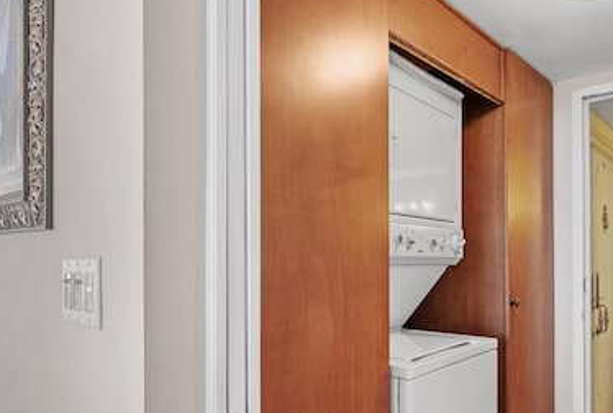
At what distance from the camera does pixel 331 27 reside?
1262 millimetres

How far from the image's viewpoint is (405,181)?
179 centimetres

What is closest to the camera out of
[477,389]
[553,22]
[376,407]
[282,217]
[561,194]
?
[282,217]

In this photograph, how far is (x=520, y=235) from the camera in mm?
2224

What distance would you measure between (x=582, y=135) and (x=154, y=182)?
7.97 feet

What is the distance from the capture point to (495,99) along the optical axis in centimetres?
217

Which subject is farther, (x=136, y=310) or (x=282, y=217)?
(x=282, y=217)

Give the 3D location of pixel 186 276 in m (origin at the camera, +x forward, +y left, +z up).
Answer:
(0.76, 0.18, -0.11)

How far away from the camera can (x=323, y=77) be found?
121cm

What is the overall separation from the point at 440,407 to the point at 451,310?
741mm

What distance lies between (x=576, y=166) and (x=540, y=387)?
1091mm

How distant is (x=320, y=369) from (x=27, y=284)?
0.73 m

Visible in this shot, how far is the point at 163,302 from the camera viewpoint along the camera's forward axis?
788mm

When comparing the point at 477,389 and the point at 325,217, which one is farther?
the point at 477,389

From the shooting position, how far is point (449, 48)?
73.7 inches

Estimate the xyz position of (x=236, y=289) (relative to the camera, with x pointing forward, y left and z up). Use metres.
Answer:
(0.79, 0.11, -0.13)

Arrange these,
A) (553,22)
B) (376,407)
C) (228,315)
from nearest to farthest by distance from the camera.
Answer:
(228,315)
(376,407)
(553,22)

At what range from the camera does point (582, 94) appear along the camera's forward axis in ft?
8.62

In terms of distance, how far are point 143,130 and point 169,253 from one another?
22cm

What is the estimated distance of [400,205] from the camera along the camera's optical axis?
176 centimetres

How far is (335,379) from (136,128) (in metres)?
0.70

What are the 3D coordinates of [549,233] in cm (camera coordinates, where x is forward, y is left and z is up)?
(255, -120, -14)
